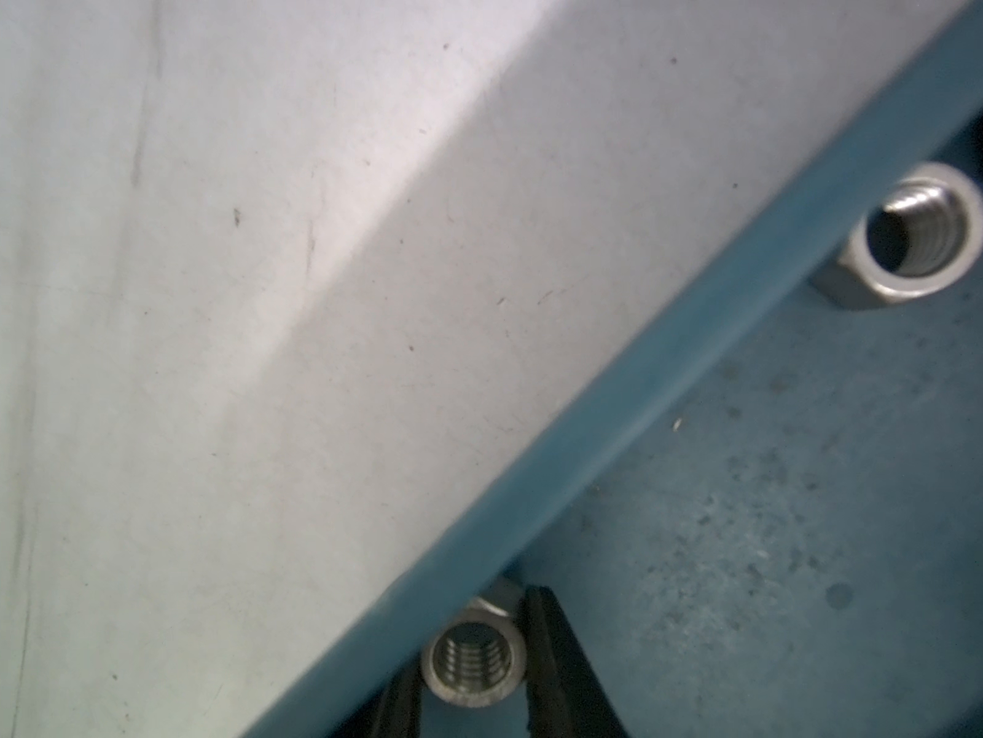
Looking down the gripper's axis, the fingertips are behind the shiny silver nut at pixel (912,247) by 2.3cm.
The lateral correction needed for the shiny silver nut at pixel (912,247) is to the right.
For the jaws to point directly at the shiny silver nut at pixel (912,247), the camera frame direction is up.
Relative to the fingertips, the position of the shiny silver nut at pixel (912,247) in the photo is higher.
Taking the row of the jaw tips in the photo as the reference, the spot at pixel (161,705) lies below it.
